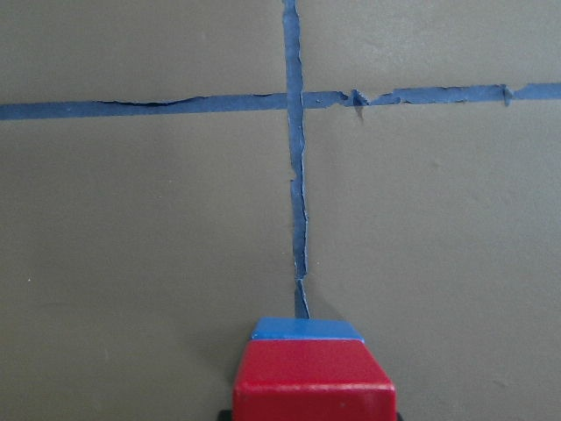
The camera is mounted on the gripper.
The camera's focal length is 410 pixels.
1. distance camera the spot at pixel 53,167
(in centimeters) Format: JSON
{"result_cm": 24.1}
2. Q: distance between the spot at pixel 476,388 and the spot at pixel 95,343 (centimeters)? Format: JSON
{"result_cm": 21.4}
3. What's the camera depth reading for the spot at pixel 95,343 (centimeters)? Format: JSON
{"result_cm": 23.0}
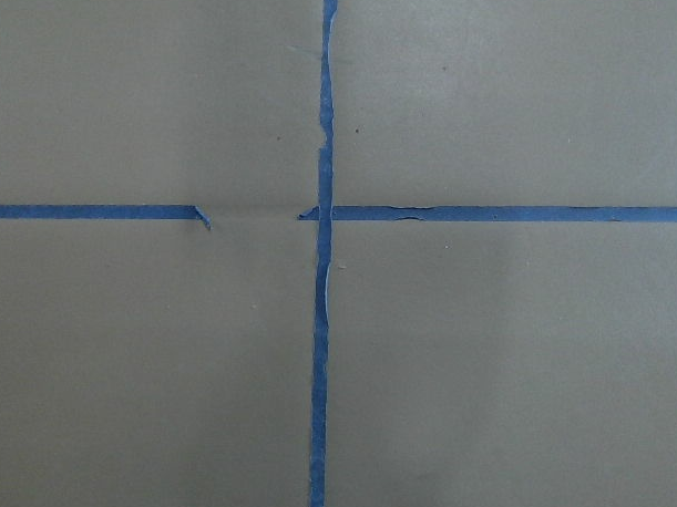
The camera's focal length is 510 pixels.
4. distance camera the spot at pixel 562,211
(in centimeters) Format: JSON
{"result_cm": 33.9}
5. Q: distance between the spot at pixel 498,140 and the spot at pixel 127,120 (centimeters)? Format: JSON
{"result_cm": 26.0}
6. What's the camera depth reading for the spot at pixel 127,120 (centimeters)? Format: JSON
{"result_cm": 36.6}
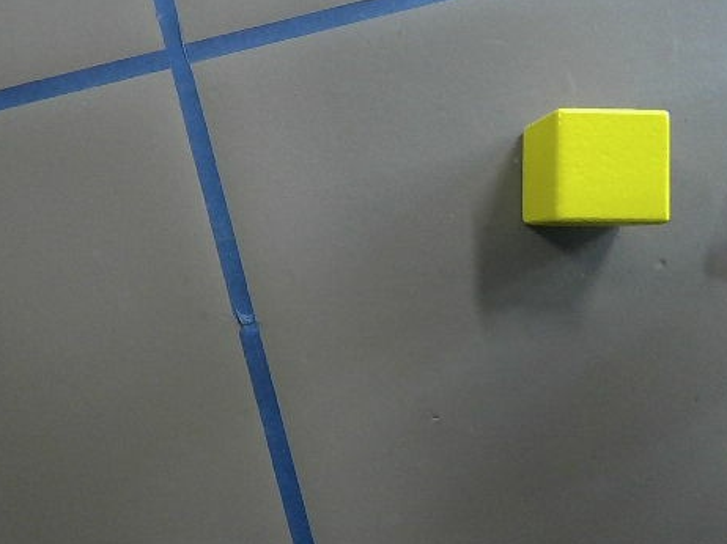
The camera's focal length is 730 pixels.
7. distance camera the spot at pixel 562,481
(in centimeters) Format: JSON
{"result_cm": 36.8}
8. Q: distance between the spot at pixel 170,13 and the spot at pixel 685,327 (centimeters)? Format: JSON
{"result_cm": 29.7}
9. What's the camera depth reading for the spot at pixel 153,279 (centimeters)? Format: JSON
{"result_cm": 34.8}
